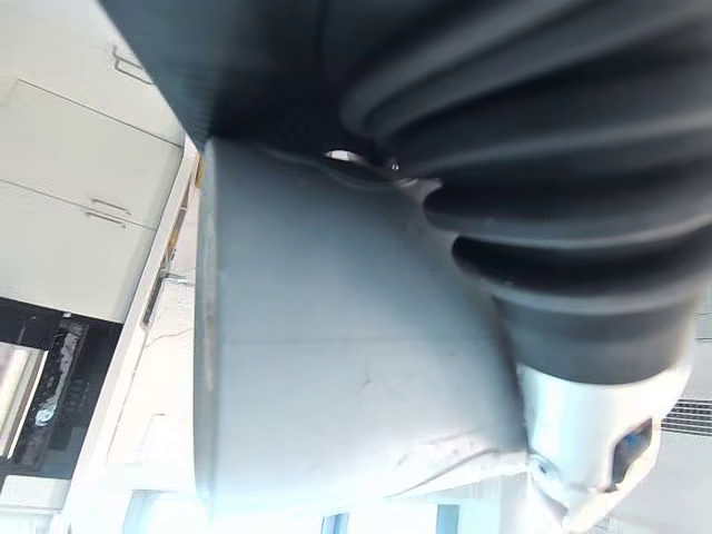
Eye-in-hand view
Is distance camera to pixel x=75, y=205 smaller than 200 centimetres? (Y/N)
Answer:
Y
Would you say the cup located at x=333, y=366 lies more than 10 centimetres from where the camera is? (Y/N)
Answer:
N
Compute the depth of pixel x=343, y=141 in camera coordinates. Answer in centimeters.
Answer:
roughly 8.1 centimetres
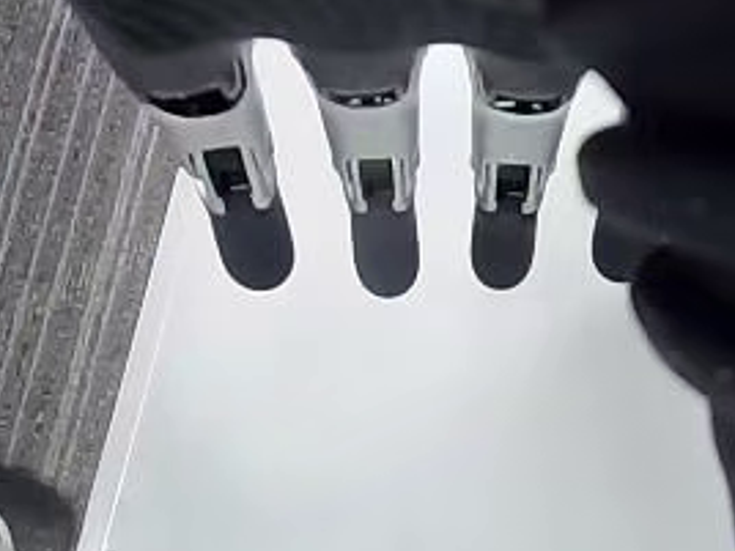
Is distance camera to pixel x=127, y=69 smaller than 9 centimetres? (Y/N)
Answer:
N
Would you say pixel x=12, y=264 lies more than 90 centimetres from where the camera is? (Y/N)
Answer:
N
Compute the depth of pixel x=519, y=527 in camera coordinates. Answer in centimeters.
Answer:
roughly 18.2 centimetres
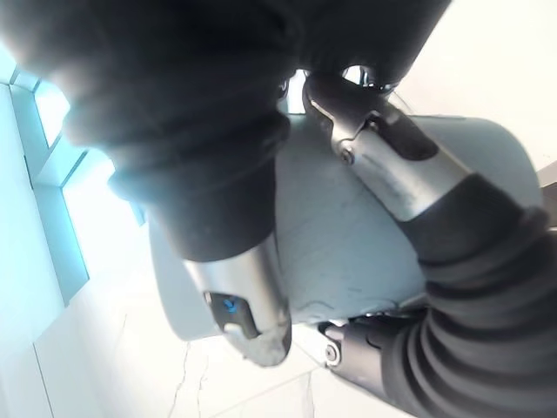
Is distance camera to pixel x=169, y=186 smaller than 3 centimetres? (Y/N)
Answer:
N
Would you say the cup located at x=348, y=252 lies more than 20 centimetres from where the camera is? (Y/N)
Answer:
N
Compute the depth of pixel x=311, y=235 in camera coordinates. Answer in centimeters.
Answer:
roughly 8.2 centimetres
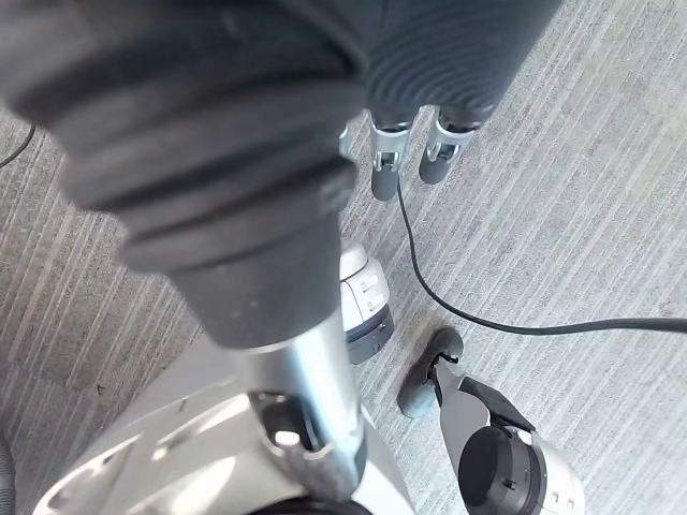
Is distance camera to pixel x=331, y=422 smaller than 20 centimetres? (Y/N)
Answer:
Y
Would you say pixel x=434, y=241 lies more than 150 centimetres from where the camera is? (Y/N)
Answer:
N
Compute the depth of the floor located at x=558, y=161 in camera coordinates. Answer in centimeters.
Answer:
roughly 59.8 centimetres
